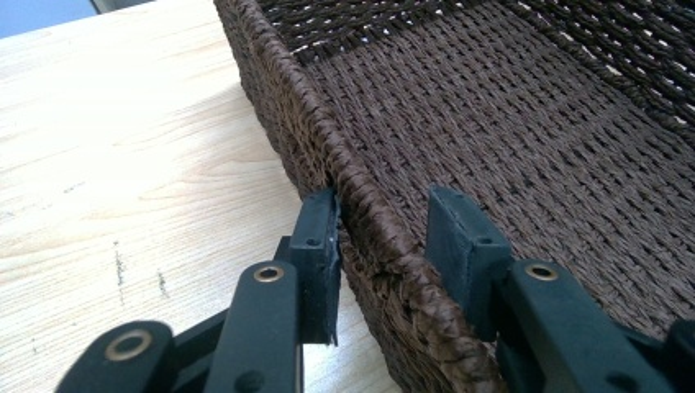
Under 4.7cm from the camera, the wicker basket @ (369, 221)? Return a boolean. False
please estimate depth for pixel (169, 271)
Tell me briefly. The camera is 19.8cm from pixel (169, 271).
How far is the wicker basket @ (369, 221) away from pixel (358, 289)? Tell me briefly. Close to 8.5cm.
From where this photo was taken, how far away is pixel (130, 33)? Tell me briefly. That's 32.2cm.
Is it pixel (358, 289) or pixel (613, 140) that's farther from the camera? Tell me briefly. The more distant is pixel (613, 140).
